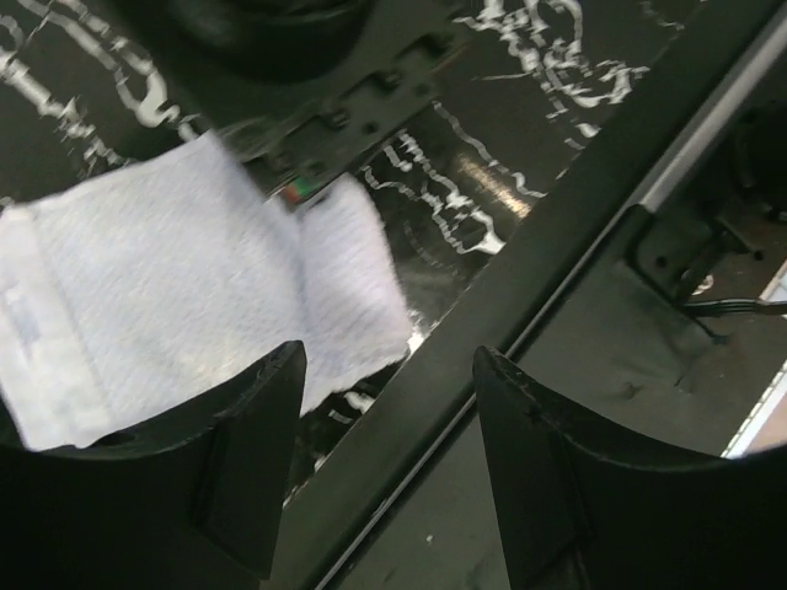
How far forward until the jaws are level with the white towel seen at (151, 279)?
The white towel seen at (151, 279): 0.074 meters.

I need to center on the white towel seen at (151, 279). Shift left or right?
I'd say left.

